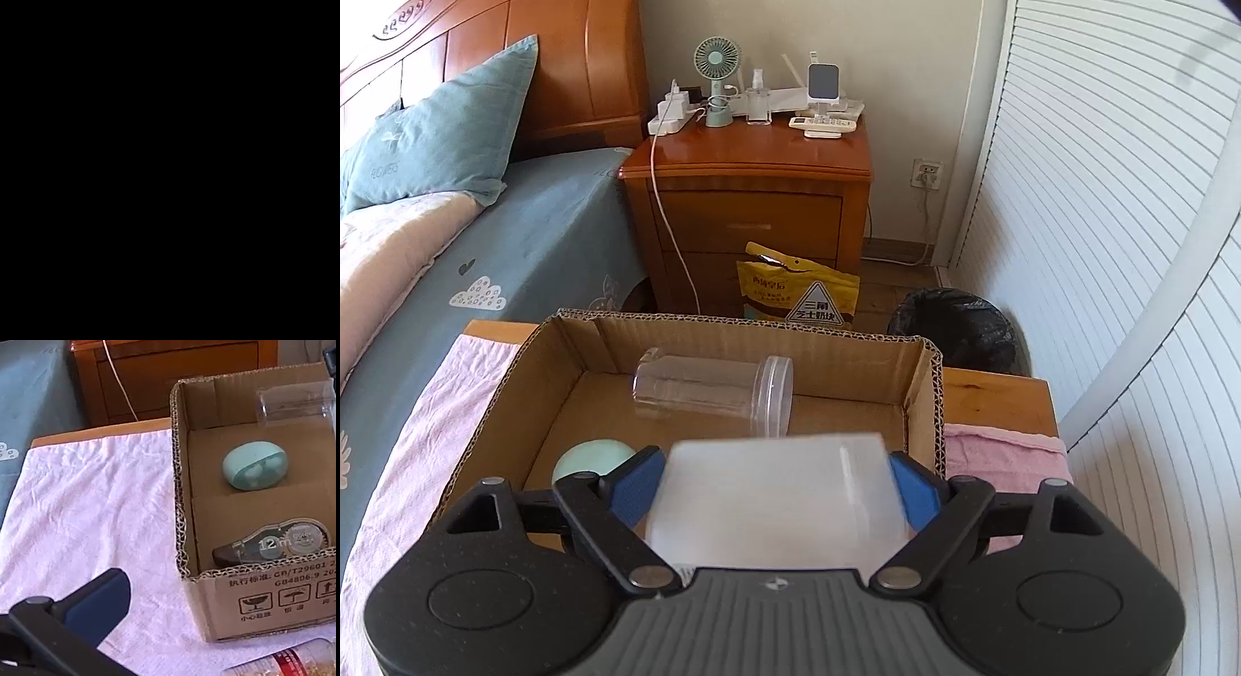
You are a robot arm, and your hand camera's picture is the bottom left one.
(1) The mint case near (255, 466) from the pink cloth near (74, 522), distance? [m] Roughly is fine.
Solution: My estimate is 0.17 m.
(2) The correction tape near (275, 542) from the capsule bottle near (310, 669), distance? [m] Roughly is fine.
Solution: My estimate is 0.11 m.
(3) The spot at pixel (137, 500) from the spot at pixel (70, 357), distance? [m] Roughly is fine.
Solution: My estimate is 0.70 m.
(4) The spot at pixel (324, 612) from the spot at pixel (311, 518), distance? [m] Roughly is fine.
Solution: My estimate is 0.09 m.
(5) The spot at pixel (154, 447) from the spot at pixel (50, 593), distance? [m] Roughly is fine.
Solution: My estimate is 0.20 m.
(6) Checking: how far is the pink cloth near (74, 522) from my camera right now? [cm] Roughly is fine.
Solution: It's 39 cm away.
